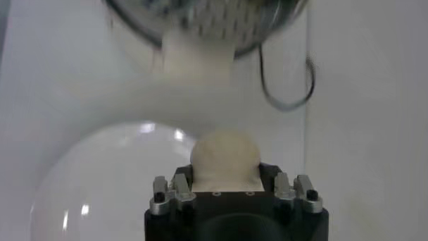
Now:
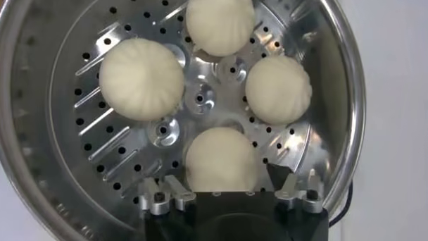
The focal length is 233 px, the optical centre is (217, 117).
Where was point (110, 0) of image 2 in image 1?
out of view
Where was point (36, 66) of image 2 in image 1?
out of view
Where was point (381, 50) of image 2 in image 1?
out of view
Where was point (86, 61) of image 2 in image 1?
out of view
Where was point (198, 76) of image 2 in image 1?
out of view
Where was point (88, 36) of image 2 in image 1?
out of view
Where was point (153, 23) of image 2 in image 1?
out of view
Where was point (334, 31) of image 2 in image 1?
out of view
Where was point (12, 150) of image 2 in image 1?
out of view
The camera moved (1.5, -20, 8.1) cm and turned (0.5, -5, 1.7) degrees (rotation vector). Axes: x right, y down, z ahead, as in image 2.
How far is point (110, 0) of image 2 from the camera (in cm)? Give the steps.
Match in image 1: out of view, so can't triangulate
Estimated depth: about 23.2 cm
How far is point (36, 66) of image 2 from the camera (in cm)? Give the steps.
Match in image 1: out of view, so can't triangulate
Estimated depth: about 18.9 cm
